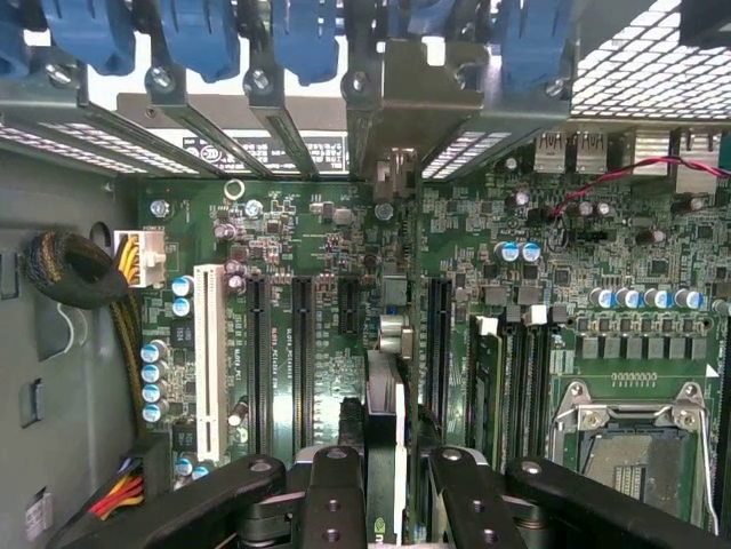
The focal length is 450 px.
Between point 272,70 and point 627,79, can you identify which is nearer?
point 272,70

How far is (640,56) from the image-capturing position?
0.109 metres

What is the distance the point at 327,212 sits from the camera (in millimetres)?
202

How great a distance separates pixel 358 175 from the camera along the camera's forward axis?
189 mm

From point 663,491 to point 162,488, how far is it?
0.235m

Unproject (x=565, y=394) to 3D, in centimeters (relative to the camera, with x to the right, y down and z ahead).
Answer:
(9.5, 5.4, 21.1)

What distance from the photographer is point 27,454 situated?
0.478 feet

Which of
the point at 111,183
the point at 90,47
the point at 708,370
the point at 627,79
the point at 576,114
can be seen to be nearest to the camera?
the point at 90,47

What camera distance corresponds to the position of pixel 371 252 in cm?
20.4

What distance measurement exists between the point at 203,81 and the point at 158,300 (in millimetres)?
136

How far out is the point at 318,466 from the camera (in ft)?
0.345

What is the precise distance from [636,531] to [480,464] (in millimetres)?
36

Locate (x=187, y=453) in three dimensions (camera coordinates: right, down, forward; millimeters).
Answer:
(-81, 80, 205)

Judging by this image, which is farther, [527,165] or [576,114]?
[527,165]

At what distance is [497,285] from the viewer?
0.678ft

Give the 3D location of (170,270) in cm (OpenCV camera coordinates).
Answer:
(-8.7, -0.4, 20.2)

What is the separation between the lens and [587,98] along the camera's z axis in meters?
0.144

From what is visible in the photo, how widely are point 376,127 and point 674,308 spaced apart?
18.2 centimetres

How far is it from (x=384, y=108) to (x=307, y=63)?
0.061 feet

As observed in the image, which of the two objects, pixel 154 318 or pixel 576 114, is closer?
pixel 576 114

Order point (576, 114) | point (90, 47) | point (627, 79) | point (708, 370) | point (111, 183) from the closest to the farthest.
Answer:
point (90, 47) < point (627, 79) < point (576, 114) < point (111, 183) < point (708, 370)

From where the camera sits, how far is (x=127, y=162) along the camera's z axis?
0.161m
